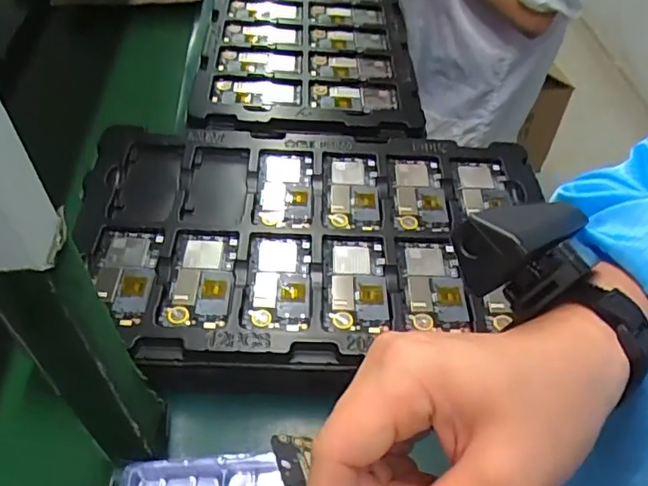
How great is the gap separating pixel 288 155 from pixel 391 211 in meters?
0.161

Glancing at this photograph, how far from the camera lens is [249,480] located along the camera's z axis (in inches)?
15.69

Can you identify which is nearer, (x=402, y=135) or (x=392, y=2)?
(x=402, y=135)

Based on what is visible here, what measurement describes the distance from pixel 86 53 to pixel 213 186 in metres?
0.596

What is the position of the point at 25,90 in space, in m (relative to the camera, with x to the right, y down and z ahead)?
(-0.637, -0.324, 1.157)

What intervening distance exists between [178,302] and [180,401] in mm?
102

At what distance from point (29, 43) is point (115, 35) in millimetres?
211

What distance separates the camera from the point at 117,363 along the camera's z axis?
421mm

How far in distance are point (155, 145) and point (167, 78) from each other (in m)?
0.459

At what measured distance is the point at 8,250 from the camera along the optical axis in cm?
28.3

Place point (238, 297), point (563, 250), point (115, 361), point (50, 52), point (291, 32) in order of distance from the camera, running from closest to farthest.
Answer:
point (563, 250)
point (115, 361)
point (238, 297)
point (291, 32)
point (50, 52)

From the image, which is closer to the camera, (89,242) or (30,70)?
(89,242)

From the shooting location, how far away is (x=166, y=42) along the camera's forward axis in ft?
3.378

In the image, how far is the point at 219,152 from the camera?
0.714 m

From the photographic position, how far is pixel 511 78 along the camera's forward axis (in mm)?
911

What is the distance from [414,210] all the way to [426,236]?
0.044 m

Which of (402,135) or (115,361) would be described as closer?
(115,361)

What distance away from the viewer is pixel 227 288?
0.581 metres

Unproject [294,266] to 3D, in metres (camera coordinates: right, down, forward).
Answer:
(-0.033, 0.026, 0.607)

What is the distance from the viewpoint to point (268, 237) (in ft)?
2.070

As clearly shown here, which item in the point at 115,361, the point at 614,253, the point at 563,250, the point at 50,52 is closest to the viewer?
the point at 563,250

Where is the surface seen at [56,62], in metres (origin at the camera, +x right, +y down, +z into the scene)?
(-0.546, -0.368, 1.105)

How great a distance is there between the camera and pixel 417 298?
58.6 centimetres
